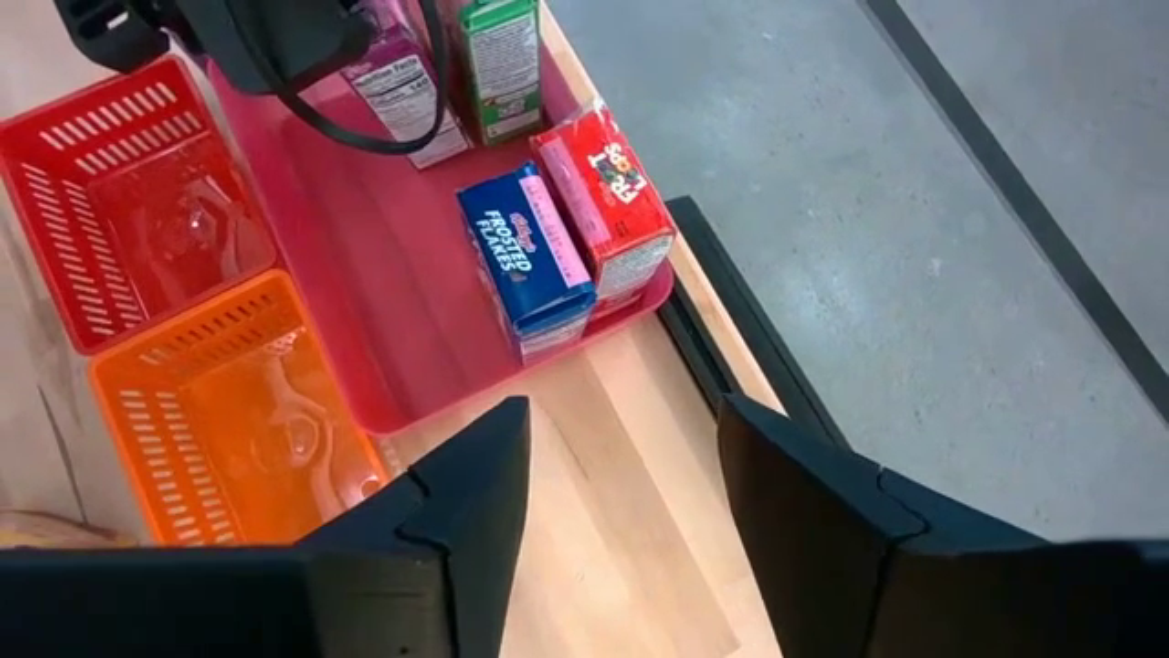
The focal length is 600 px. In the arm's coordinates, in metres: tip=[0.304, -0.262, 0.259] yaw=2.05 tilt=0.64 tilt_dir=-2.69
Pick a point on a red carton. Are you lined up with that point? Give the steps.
Red carton: pixel (609, 192)
Spot straight below the gripper: (590, 476)
Offset right in the image ~ 0.004 m
Offset up in the image ~ 0.118 m
Image right, in the arm's axes = (cos(yaw), sin(yaw)) = (cos(2.05), sin(2.05)) = (-0.461, 0.887)
Image up, in the arm's axes = (-sin(yaw), cos(yaw)) = (-0.887, -0.461)
Move = offset right * image right + offset up * image up = 0.004 * (-0.461, 0.887) + 0.118 * (-0.887, -0.461) = (-0.107, -0.051) m
New position = tip + move = (0.304, -0.262) + (-0.107, -0.051) = (0.197, -0.313) m
Distance to move = sqrt((-0.107)**2 + (-0.051)**2) = 0.119 m
Lined up (within 0.02 m)? 0.119 >= 0.02, so no
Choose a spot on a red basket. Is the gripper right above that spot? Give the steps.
Red basket: pixel (126, 183)
Spot straight below the gripper: (590, 476)
Offset right in the image ~ -0.306 m
Offset up in the image ~ 0.183 m
Image right, in the arm's axes = (cos(yaw), sin(yaw)) = (cos(2.05), sin(2.05)) = (-0.461, 0.887)
Image up, in the arm's axes = (-sin(yaw), cos(yaw)) = (-0.887, -0.461)
Move = offset right * image right + offset up * image up = -0.306 * (-0.461, 0.887) + 0.183 * (-0.887, -0.461) = (-0.021, -0.356) m
New position = tip + move = (0.304, -0.262) + (-0.021, -0.356) = (0.283, -0.618) m
Distance to move = sqrt((-0.021)**2 + (-0.356)**2) = 0.357 m
Lined up (within 0.02 m)? 0.357 >= 0.02, so no
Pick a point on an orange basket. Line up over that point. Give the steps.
Orange basket: pixel (209, 412)
Spot straight below the gripper: (590, 476)
Offset right in the image ~ -0.232 m
Offset up in the image ~ 0.035 m
Image right, in the arm's axes = (cos(yaw), sin(yaw)) = (cos(2.05), sin(2.05)) = (-0.461, 0.887)
Image up, in the arm's axes = (-sin(yaw), cos(yaw)) = (-0.887, -0.461)
Move = offset right * image right + offset up * image up = -0.232 * (-0.461, 0.887) + 0.035 * (-0.887, -0.461) = (0.076, -0.222) m
New position = tip + move = (0.304, -0.262) + (0.076, -0.222) = (0.380, -0.484) m
Distance to move = sqrt(0.076**2 + (-0.222)**2) = 0.235 m
Lined up already (within 0.02 m)? 0.235 >= 0.02, so no
